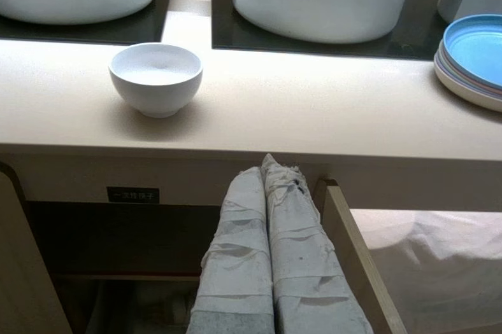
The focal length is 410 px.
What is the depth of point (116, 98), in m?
0.56
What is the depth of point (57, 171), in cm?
51.4
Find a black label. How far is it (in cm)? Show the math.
Position in the image: (133, 194)
Endpoints: (107, 194), (159, 196)
Size in the image = √((159 − 107)² + (196 − 194)²) = 52 px
Physical size ≈ 7.0 cm
Depth = focal length × physical size / size in the image = 410 × 7.0 / 52 = 55.2 cm
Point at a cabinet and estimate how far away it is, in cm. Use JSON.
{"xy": [121, 249], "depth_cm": 92.0}
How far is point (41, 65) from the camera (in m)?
0.61
